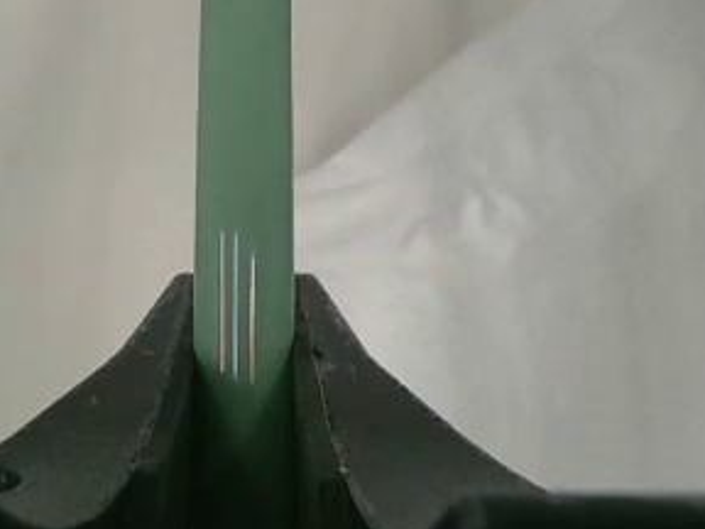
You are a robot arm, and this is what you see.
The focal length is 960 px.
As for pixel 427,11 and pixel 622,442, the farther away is pixel 427,11.
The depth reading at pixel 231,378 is 11cm.
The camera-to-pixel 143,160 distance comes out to 63cm.
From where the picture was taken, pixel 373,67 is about 67cm away.
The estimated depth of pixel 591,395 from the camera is 46cm.
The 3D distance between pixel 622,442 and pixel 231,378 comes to 35cm.
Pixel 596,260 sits 47cm from the camera.
